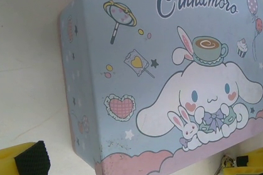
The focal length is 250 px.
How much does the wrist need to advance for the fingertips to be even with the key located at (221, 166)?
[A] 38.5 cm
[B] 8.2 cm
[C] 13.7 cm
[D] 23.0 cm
[C]
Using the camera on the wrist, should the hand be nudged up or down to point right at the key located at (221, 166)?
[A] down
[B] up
[A]
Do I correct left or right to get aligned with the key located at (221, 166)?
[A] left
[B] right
[B]
